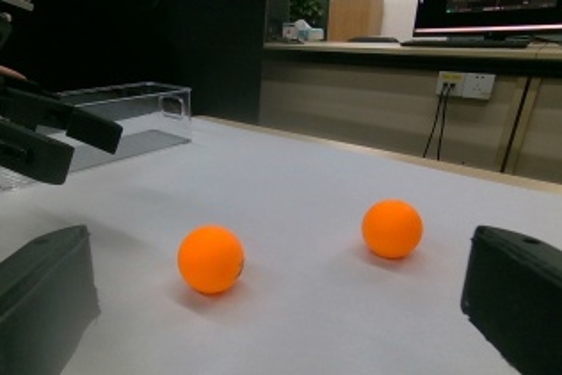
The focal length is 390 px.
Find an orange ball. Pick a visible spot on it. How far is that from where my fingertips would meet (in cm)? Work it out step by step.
Where the fingertips would meet: pixel (273, 235), depth ~ 11.2 cm
Orange ball: pixel (210, 251), depth ~ 21.6 cm
Forward = object depth - fingertip depth = 21.6 - 11.2 = 10.4 cm
Right of the fingertips ~ -2.7 cm
Down from the fingertips ~ 1.5 cm
Total distance = sqrt(forward**2 + right**2 + down**2) = sqrt(10.4**2 + (-2.7)**2 + 1.5**2) = 10.8 cm
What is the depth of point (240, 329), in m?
0.208
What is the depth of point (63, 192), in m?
0.382
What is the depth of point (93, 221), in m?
0.326
